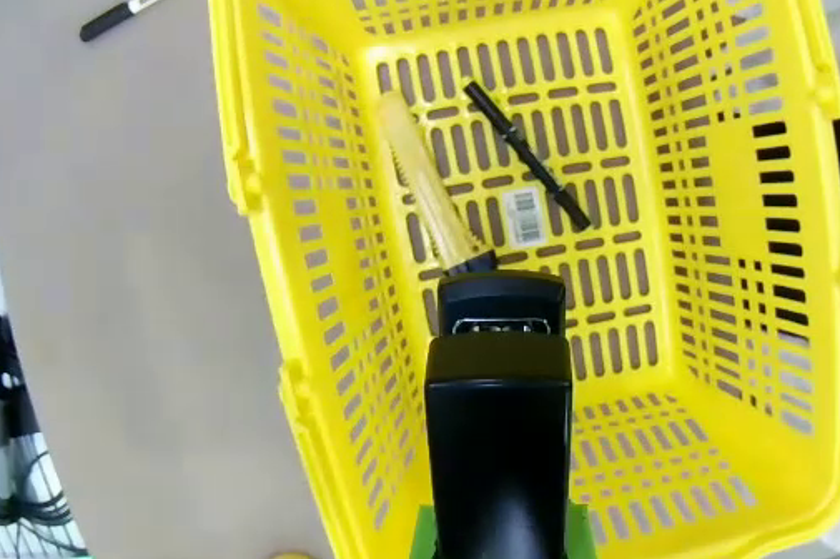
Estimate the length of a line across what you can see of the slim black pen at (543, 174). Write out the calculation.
Physical span: about 10.6 cm
Endpoints: (468, 83), (587, 227)
Span in pixels = sqrt((587 - 468)^2 + (227 - 83)^2) = 187 px
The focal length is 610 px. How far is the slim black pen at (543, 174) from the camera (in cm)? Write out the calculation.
Distance from the camera = focal length * physical span / span in pixels = 610 * 10.6 / 187 = 34.6 cm
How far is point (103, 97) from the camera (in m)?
0.327
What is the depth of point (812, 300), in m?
0.213
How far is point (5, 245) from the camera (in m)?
0.348
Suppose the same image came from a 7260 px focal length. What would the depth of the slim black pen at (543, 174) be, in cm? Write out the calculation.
Distance from the camera = focal length * physical span / span in pixels = 7260 * 10.6 / 187 = 411.5 cm
